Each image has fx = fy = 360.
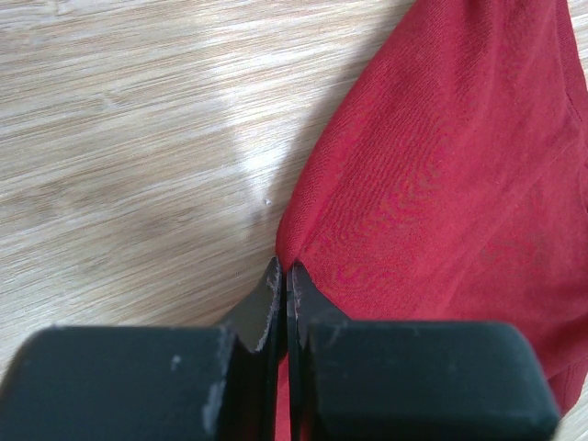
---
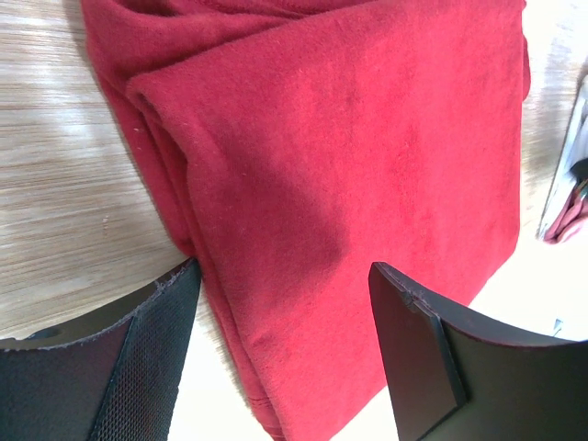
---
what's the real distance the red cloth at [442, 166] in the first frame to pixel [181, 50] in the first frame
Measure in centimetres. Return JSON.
{"result_cm": 11.5}

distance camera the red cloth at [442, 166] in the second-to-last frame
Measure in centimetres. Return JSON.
{"result_cm": 15.9}

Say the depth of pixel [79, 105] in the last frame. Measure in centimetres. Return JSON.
{"result_cm": 11.2}

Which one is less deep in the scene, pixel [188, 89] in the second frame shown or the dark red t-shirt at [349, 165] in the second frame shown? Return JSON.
{"result": "pixel [188, 89] in the second frame shown"}

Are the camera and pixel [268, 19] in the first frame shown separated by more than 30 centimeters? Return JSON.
{"result": false}

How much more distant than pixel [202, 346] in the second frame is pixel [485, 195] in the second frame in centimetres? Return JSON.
{"result_cm": 7.2}

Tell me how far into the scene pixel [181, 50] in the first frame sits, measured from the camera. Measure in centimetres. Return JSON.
{"result_cm": 12.1}

